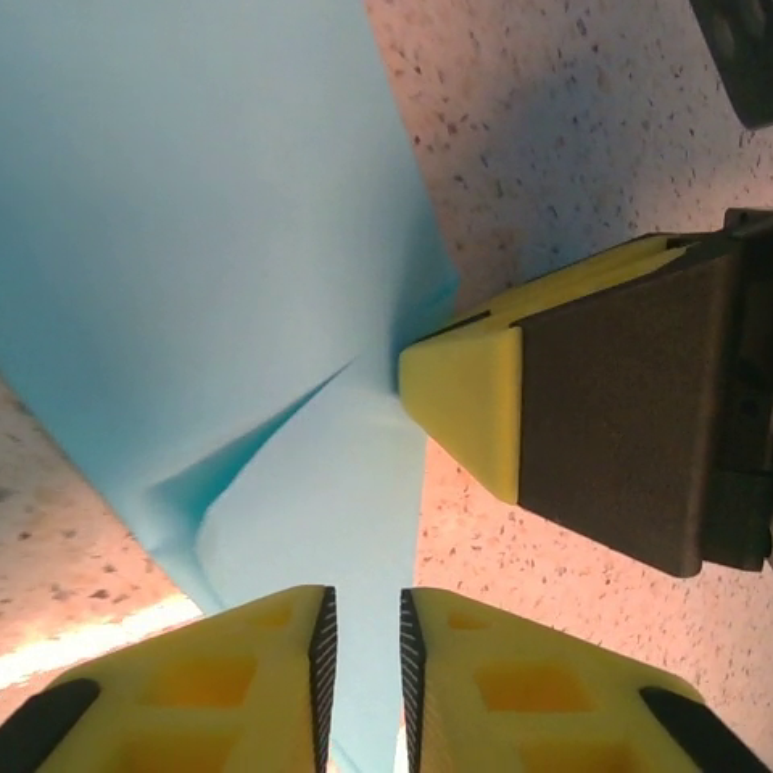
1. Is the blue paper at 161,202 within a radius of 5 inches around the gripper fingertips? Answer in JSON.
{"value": true}
